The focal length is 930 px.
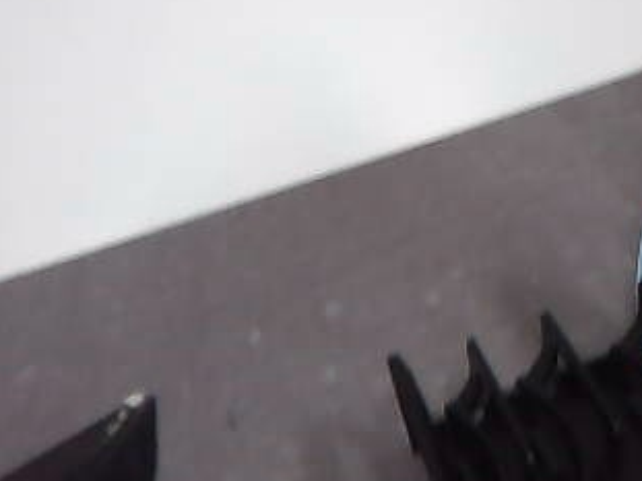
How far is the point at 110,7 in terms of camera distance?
0.806m

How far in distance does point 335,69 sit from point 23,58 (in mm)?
267

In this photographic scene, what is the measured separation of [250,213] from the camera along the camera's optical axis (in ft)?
2.941

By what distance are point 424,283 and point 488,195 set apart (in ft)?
0.402

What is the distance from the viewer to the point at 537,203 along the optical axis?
794 mm

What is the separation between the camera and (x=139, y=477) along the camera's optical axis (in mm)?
123

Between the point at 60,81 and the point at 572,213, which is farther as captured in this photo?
the point at 60,81

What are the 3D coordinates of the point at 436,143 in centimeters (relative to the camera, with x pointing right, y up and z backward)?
(11.3, 9.5, -91.2)

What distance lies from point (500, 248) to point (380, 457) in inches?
8.72

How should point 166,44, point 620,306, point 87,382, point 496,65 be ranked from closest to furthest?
point 620,306 < point 87,382 < point 166,44 < point 496,65

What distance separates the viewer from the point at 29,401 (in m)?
0.762

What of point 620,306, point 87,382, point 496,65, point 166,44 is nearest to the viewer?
point 620,306

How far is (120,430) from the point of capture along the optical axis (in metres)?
0.119

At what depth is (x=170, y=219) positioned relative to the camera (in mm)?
924

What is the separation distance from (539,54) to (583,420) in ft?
1.443

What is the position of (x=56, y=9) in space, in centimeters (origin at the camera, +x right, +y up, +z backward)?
(-21.7, 19.1, -80.0)

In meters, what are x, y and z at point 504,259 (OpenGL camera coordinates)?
(0.148, -0.015, -0.747)

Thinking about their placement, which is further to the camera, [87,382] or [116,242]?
[116,242]

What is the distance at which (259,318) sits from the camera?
0.769 m

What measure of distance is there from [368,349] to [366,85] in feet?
0.950

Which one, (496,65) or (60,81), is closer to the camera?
(60,81)

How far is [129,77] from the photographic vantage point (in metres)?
0.841
